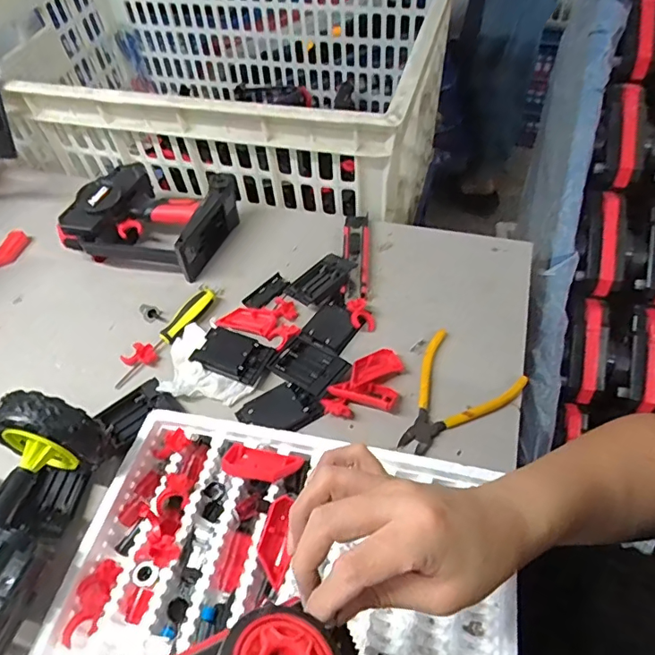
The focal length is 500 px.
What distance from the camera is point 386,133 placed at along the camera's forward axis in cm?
60.2

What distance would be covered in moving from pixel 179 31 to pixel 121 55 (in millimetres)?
178

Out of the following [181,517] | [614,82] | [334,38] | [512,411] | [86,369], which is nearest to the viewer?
[181,517]

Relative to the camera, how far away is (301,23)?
1.121m

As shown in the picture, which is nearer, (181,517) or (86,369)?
(181,517)

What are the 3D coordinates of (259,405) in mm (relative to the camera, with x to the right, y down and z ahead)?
(-71, 82, 528)

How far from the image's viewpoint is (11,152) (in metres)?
0.705

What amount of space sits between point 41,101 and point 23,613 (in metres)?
0.653

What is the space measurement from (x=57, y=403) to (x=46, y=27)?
3.386 feet

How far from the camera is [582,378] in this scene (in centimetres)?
67.5

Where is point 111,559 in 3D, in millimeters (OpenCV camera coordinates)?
(-184, 198, 429)

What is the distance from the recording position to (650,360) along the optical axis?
0.680m

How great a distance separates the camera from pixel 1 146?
69.8cm

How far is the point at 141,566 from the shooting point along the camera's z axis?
0.414 meters

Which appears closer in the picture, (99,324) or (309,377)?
(309,377)

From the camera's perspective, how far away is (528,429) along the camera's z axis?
2.058 ft

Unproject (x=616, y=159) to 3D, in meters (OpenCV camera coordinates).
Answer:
(0.399, -0.232, 0.697)

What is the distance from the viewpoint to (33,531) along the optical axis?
45.2 centimetres

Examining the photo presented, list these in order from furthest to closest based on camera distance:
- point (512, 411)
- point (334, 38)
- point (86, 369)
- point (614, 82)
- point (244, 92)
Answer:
point (244, 92), point (334, 38), point (614, 82), point (86, 369), point (512, 411)

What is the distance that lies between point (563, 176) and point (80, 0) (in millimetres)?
1116

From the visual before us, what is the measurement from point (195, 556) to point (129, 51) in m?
1.292

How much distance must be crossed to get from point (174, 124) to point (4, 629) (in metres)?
0.589

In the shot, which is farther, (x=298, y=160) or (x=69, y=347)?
(x=298, y=160)
